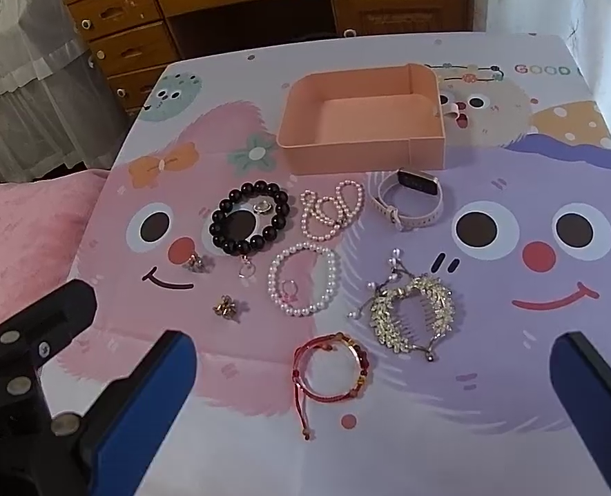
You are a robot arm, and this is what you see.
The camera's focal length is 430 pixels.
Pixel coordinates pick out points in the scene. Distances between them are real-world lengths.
The segment joining the spot at pixel (249, 489) and the spot at pixel (154, 239) has a length of 29cm.
Measured in 3D, the distance from the spot at pixel (217, 213) to the spot at pixel (187, 174) is 10cm.
In the real scene, the spot at pixel (343, 107) and the spot at pixel (519, 334) are separated by 34cm, point to point.
The range offset of the spot at pixel (343, 107) beyond the spot at pixel (560, 221) is 15cm.
Measured from the camera, the farther of the spot at pixel (249, 489) and the spot at pixel (154, 239) is the spot at pixel (154, 239).
The range from the camera to the spot at pixel (519, 334) is 32cm.
The distance between the lens and the spot at pixel (187, 174) is 51cm.
The spot at pixel (217, 213) appears at a camera distance of 45cm.
